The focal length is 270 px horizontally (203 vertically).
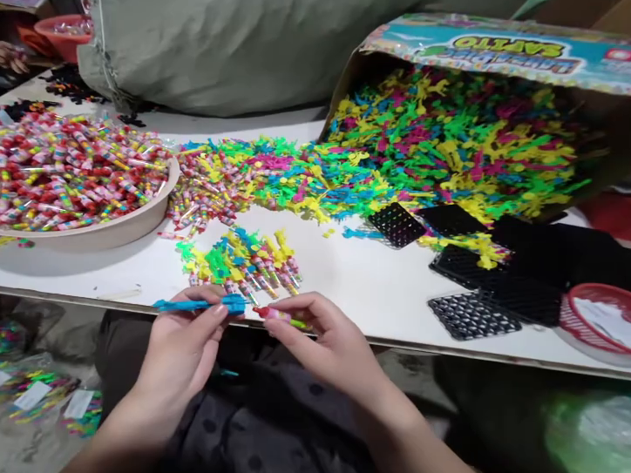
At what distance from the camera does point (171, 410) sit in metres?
0.179

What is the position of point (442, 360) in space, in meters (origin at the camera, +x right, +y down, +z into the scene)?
(0.398, 0.553, 1.041)

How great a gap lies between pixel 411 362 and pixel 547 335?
2.092 feet

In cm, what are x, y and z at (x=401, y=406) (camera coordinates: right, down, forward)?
(6.3, 17.5, 22.7)

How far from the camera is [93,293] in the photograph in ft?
1.100

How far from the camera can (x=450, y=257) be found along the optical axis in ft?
1.906

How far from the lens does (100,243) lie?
0.392 m

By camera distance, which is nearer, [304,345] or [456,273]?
[304,345]

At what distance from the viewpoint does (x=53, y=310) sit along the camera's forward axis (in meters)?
0.738

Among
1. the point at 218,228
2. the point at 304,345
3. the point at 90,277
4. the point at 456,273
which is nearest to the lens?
the point at 304,345

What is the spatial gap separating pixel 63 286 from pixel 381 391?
453 mm

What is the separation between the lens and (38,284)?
31.8 cm

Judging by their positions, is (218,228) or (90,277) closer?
(90,277)

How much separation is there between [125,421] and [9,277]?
15.24 inches

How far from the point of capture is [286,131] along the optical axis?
0.811 meters

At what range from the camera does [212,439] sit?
0.949 ft

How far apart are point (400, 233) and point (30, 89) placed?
4.046 feet

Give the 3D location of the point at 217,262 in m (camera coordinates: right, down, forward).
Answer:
(-0.160, 0.057, 0.425)

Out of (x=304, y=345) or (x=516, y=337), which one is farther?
(x=516, y=337)

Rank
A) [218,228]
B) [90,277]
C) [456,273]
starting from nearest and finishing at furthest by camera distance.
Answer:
[90,277], [218,228], [456,273]

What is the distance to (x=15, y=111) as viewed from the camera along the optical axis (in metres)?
0.553

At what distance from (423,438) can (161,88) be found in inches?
36.35

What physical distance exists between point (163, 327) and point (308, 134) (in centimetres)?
78.8
